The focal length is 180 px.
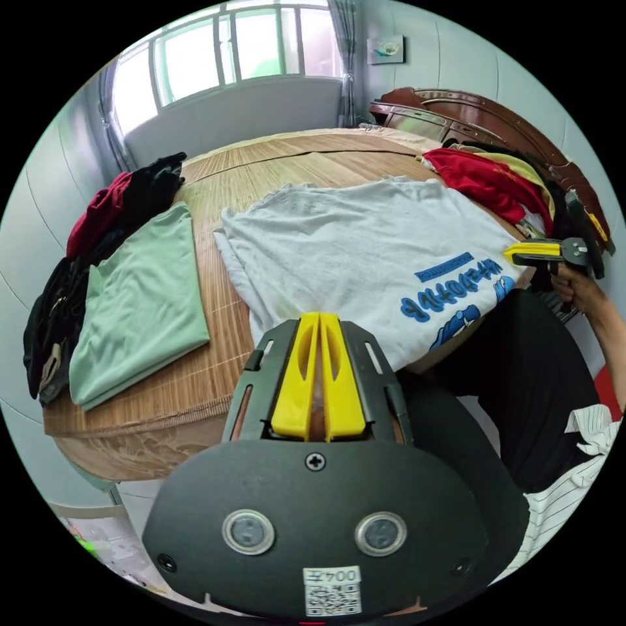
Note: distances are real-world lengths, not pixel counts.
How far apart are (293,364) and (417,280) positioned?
23.9 cm

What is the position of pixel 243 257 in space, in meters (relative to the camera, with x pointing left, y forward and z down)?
(0.104, 0.249, -0.090)

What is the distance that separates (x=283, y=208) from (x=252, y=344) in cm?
27.7

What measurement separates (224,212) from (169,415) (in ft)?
1.194

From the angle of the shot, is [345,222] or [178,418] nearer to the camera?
[178,418]

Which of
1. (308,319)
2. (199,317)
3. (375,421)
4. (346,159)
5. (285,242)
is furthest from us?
(346,159)

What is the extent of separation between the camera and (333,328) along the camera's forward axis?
4.33 inches

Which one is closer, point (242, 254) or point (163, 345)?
point (163, 345)

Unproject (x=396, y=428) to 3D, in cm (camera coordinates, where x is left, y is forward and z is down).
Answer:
(-3.2, 6.1, 4.3)

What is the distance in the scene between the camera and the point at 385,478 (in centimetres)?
4.0

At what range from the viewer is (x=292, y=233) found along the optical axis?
0.297 metres

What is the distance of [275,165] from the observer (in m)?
0.566

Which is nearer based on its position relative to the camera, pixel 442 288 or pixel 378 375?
pixel 378 375

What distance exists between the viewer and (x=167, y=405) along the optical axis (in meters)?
0.172

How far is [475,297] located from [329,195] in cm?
35.4

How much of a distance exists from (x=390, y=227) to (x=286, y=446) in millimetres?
372

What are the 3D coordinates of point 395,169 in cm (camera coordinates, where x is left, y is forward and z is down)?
(-31.7, 54.1, -58.5)

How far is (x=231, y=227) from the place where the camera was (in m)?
0.290

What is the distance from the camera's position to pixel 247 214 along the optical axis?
13.10 inches

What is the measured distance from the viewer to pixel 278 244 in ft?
0.913

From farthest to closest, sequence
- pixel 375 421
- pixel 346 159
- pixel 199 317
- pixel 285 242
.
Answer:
pixel 346 159, pixel 285 242, pixel 199 317, pixel 375 421

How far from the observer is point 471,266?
0.840 feet

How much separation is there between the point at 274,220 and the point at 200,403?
31.2 cm
